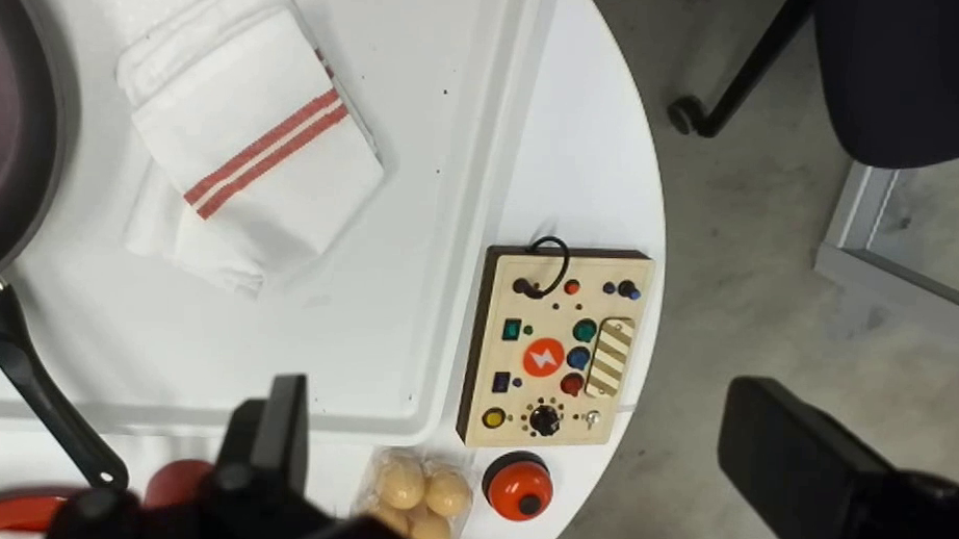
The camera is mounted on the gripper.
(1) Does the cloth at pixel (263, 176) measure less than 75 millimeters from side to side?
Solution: No.
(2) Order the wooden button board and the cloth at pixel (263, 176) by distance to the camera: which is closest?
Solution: The cloth.
